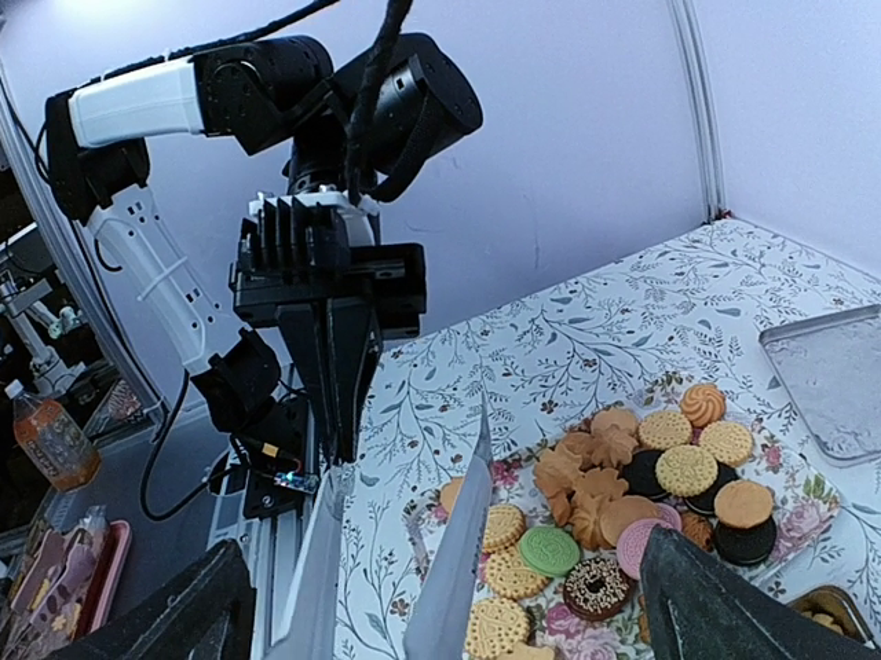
What is the remaining forward travel for the fingers to reach the golden cookie near (686, 470) in meters?
0.166 m
Does the TCP fall short of the floral tray near (805, 501) after 0.046 m along its heading? Yes or no?
yes
Please say whether the golden cookie near (686, 470) lies to the right of the robot's hand. Yes or no?
yes
Does the floral tray near (805, 501) lie left or right of the jaws?
right
